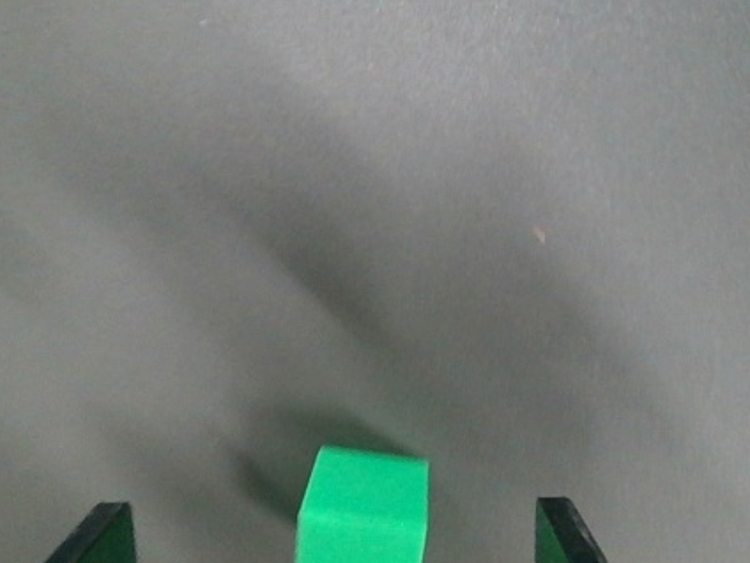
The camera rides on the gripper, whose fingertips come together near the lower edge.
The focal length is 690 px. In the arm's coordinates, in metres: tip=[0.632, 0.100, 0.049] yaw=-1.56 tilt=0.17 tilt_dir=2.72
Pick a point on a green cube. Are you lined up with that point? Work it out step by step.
Green cube: pixel (361, 524)
Spot straight below the gripper: (356, 458)
Error right in the picture ≈ 0.003 m
Error up in the picture ≈ -0.007 m
Picture right, in the arm's axes = (cos(yaw), sin(yaw)) = (cos(-1.56), sin(-1.56)) = (0.011, -1.000)
Picture up, in the arm's axes = (-sin(yaw), cos(yaw)) = (1.000, 0.011)
Move = error right * picture right + error up * picture up = 0.003 * (0.011, -1.000) + (-0.007) * (1.000, 0.011) = (-0.007, -0.003) m
New position = tip + move = (0.632, 0.100) + (-0.007, -0.003) = (0.625, 0.097) m
Distance to move = sqrt((-0.007)^2 + (-0.003)^2) = 0.008 m
Lined up (within 0.02 m)? 0.008 < 0.02, so yes
